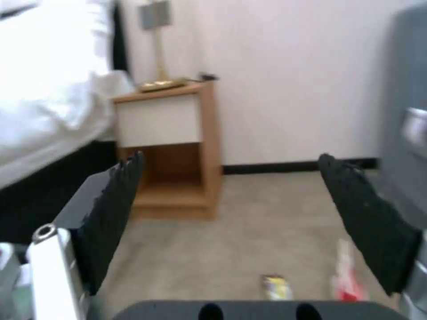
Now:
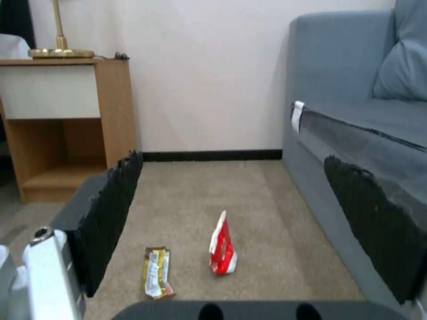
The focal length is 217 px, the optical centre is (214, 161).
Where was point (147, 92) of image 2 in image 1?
[229, 107]
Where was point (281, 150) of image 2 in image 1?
[377, 159]
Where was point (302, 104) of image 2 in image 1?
[424, 112]
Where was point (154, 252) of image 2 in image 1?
[270, 280]
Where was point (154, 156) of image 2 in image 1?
[235, 169]
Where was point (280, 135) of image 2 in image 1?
[377, 142]
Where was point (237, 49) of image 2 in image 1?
[326, 53]
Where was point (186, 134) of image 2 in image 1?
[268, 145]
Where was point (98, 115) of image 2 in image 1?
[199, 140]
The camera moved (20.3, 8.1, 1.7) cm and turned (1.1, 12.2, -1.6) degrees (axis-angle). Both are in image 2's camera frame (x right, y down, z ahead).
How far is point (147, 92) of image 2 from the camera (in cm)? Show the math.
In image 1: (229, 107)
Lens distortion: small, but non-square pixels can throw off triangulation
Estimated depth ≈ 119.4 cm
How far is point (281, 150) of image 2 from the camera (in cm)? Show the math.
In image 1: (377, 159)
Lens distortion: small
Corrected for the turn = (377, 159) rotated by (-1.1, -12.2, 1.6) degrees = (314, 167)
Disparity in x = 314 - 281 = 33 px
Pixels from centre = 314 - 214 = 100 px
Depth = (focal length · move right - pixels from centre · move ahead) / disparity = (217 · 20.3 - 100 · 1.7) / 33 = (4405.1 - 170) / 33 = 4235.1 / 33 = 128.3 cm
